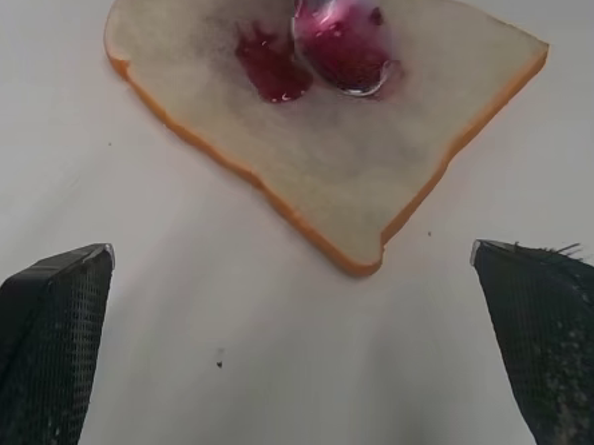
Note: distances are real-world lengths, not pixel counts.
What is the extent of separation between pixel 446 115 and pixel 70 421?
13.5 cm

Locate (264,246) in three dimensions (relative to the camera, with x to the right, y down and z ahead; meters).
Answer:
(-0.010, 0.007, 0.154)

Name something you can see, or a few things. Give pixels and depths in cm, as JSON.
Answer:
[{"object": "spoon", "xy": [340, 31], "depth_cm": 16.6}]

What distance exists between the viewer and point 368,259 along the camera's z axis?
0.471ft

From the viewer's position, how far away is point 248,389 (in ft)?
0.439

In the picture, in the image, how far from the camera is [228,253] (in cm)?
15.2

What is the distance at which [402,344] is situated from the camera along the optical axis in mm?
141

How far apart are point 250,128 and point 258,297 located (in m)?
0.052

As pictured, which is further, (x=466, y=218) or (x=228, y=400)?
(x=466, y=218)

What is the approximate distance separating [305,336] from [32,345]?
3.36 inches

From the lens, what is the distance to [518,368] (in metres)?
0.091

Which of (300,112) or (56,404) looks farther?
(300,112)

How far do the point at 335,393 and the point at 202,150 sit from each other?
8.3 cm

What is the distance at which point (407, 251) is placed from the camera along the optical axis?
0.509 ft

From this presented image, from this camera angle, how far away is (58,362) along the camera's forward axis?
0.241ft

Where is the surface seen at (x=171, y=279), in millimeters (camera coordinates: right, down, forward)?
(-35, 16, 147)

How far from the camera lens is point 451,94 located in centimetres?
17.0

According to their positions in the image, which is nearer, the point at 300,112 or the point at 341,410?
the point at 341,410
